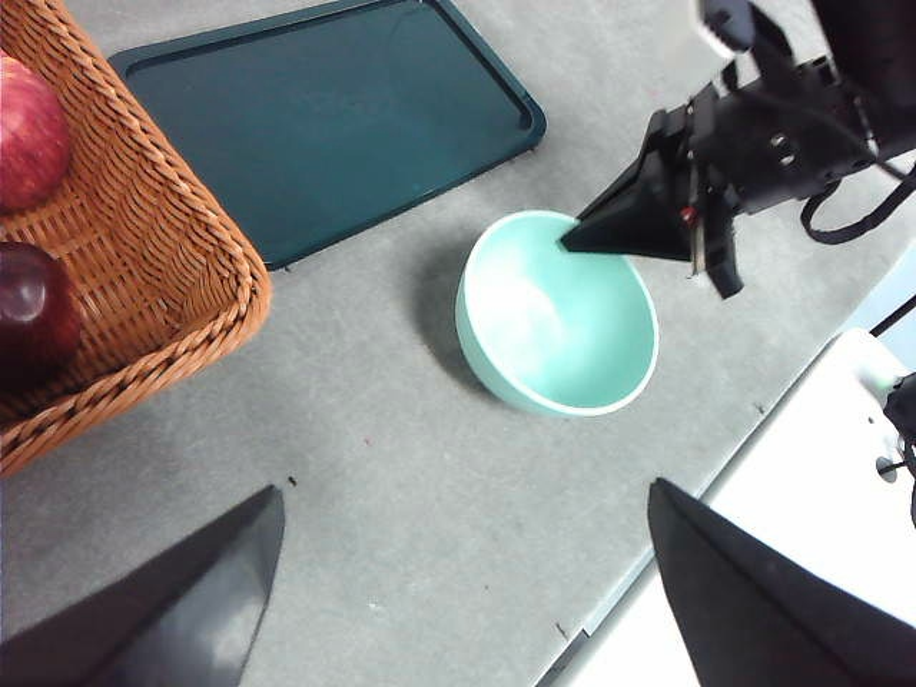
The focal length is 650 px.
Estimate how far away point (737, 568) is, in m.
0.09
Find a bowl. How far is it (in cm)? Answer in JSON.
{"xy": [551, 322], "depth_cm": 41.8}
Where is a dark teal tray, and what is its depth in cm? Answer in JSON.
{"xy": [329, 115], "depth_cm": 42.8}
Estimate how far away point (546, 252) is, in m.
0.40
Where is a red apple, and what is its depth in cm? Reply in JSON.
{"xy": [22, 143], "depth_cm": 28.0}
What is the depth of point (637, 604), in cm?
36.4
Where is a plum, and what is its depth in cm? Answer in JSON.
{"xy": [29, 308], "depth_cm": 25.6}
